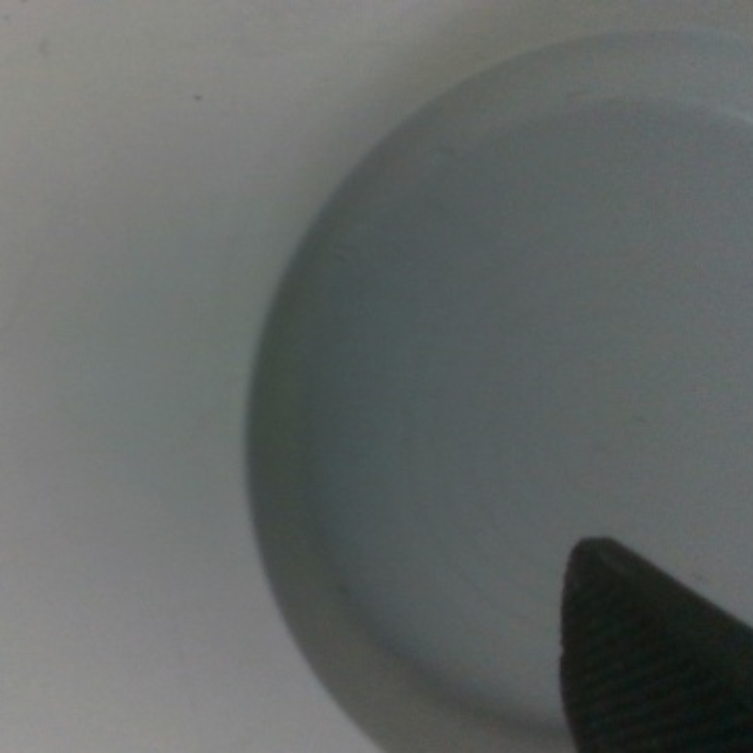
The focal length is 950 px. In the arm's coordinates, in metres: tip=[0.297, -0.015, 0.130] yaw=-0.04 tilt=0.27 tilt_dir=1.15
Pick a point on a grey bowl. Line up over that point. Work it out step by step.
Grey bowl: at (618, 377)
Going straight down, the gripper lands at: (211, 453)
Error right in the picture ~ 0.099 m
Error up in the picture ~ 0.015 m
Picture right, in the arm's axes = (cos(yaw), sin(yaw)) = (cos(-0.04), sin(-0.04)) = (0.999, -0.040)
Picture up, in the arm's axes = (-sin(yaw), cos(yaw)) = (0.040, 0.999)
Move = error right * picture right + error up * picture up = 0.099 * (0.999, -0.040) + 0.015 * (0.040, 0.999) = (0.100, 0.011) m
Target = tip + move = (0.297, -0.015) + (0.100, 0.011) = (0.397, -0.004) m
Distance to move = sqrt(0.100**2 + 0.011**2) = 0.101 m
Lined up before the move (within 0.02 m)? 0.101 >= 0.02, so no
